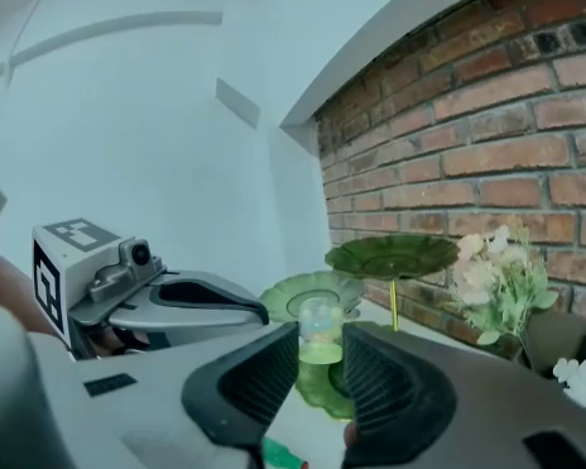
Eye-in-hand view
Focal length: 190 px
(1) is the surface at (330, 230) nearer to camera compared to the surface at (393, 245)
Solution: no
(2) is the surface at (293, 262) nearer to camera compared to the surface at (196, 358)
Solution: no
(3) is the surface at (413, 104) nearer to camera compared to the surface at (308, 52)
Solution: yes
(4) Is distance camera to the surface at (451, 221) smaller than 5.2 inches?
Solution: no
